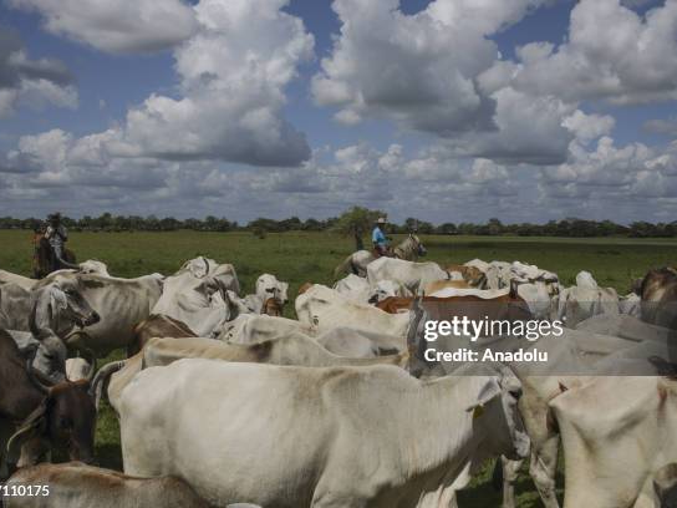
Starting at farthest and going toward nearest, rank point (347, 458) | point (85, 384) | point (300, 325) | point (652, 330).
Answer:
point (300, 325), point (652, 330), point (85, 384), point (347, 458)

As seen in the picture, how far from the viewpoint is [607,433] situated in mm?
5317

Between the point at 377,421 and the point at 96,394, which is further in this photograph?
the point at 96,394

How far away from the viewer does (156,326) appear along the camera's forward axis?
31.0 ft

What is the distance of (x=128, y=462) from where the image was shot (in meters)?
5.54

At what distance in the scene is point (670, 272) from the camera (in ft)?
35.9

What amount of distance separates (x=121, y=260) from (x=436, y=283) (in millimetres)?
25035

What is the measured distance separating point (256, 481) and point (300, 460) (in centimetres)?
35

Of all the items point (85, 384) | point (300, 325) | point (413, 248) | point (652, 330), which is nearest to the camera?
point (85, 384)

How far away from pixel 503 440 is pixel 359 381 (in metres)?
1.30

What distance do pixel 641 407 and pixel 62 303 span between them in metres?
7.97

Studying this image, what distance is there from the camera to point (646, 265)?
44.4 m

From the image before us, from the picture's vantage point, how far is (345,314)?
11.4 m

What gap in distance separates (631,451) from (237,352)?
3702 millimetres

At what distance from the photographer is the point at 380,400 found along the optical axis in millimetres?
5432

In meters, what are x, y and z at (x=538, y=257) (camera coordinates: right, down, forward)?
(15.05, 0.24, 53.60)

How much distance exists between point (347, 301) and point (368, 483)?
673 centimetres

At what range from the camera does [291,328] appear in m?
9.37

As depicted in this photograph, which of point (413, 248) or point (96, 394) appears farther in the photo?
point (413, 248)

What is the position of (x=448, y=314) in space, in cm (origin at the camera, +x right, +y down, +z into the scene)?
(179, 98, 1154)

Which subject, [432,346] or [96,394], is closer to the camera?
[96,394]

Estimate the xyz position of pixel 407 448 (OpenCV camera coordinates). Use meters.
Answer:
(0.52, 1.47, 5.38)

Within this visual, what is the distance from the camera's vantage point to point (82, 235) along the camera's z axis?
239 ft
